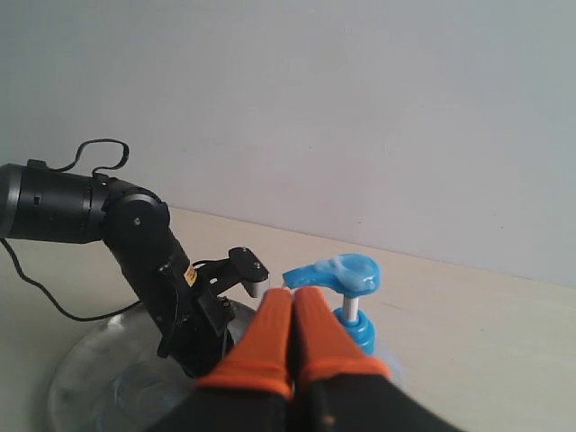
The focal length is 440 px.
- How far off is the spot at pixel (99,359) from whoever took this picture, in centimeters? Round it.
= 53
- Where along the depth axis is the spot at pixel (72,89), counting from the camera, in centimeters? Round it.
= 82
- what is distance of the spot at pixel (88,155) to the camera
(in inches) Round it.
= 35
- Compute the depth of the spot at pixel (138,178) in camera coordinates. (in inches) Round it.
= 34
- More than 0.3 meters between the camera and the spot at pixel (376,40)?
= Yes.
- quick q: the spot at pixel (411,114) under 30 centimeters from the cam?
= No.
